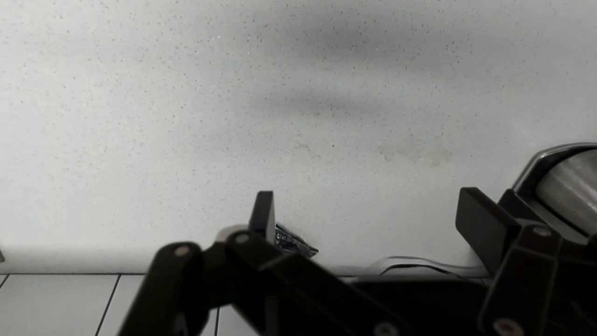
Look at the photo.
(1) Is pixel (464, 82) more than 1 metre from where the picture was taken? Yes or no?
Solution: no
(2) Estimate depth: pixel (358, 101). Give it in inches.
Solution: 19.7 inches
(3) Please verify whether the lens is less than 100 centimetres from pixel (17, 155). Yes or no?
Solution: yes
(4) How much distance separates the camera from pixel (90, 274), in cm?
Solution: 69.4 centimetres
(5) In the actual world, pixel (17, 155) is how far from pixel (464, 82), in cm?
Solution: 67.4 centimetres
